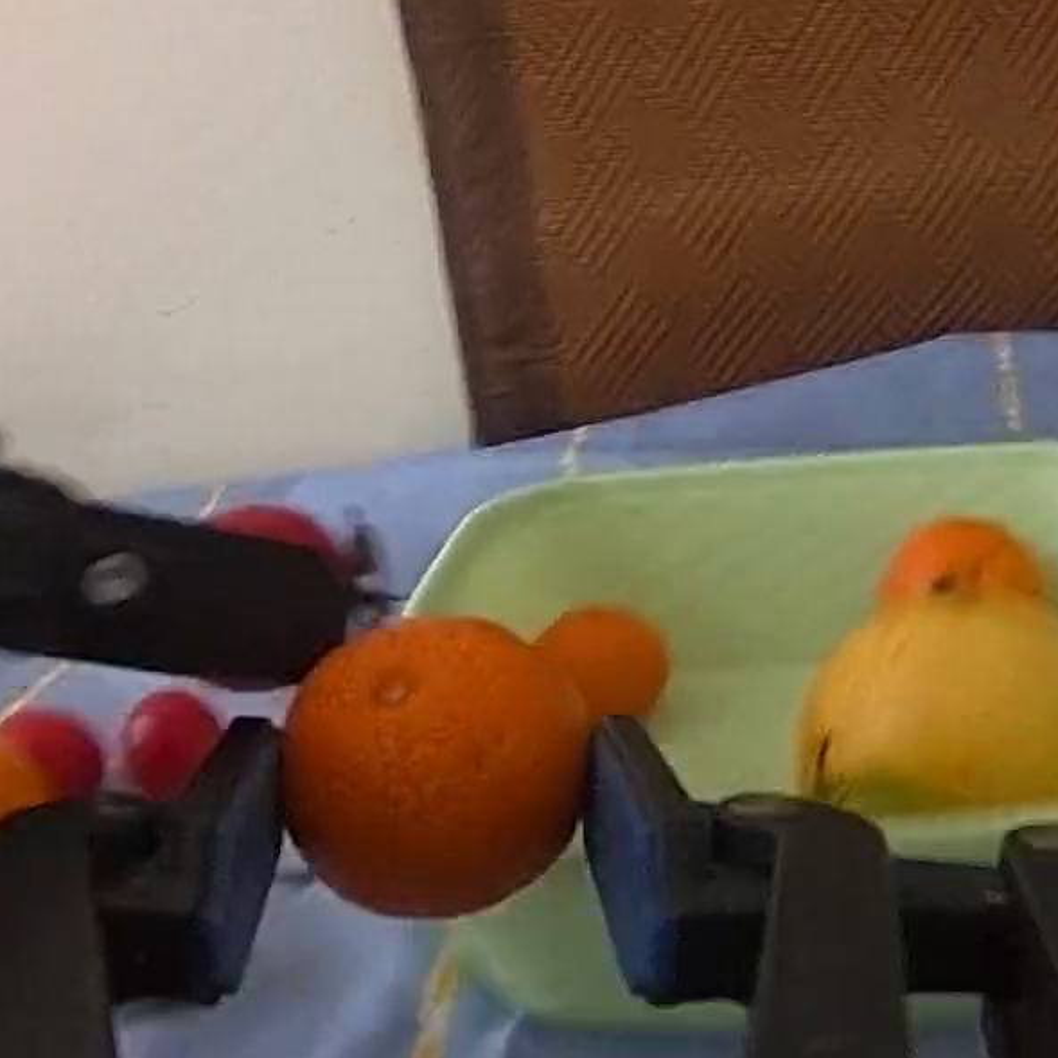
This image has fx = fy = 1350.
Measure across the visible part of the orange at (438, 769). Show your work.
Actual span ≈ 3.2 cm
Opposite edges: (438, 618), (438, 918)
Span in the image = 918 − 618 = 300 px
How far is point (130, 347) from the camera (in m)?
0.556
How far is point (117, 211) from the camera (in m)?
0.537
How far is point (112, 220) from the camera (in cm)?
53.9
